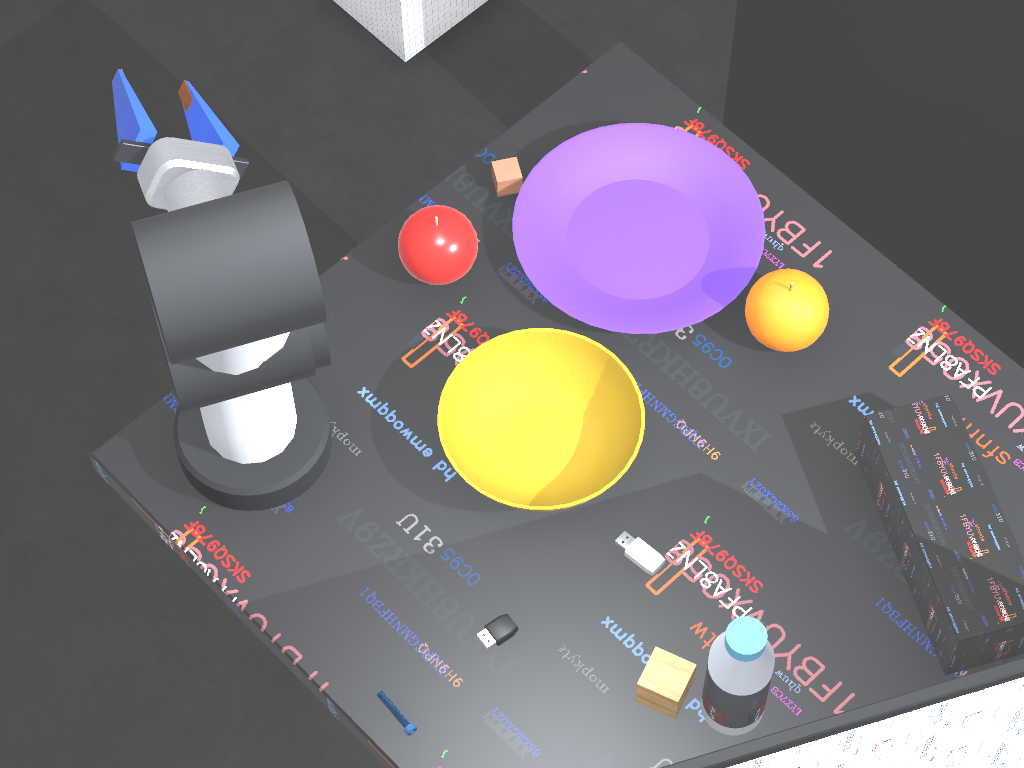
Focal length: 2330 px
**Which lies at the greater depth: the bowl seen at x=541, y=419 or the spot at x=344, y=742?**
Comparing the spot at x=344, y=742 and the bowl seen at x=541, y=419, the more distant object is the spot at x=344, y=742.

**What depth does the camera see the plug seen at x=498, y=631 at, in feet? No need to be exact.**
In camera coordinates, the plug seen at x=498, y=631 has a depth of 6 feet.

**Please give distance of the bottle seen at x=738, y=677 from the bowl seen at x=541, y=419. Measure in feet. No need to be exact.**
As the crow flies, the bottle seen at x=738, y=677 to the bowl seen at x=541, y=419 is 1 foot.

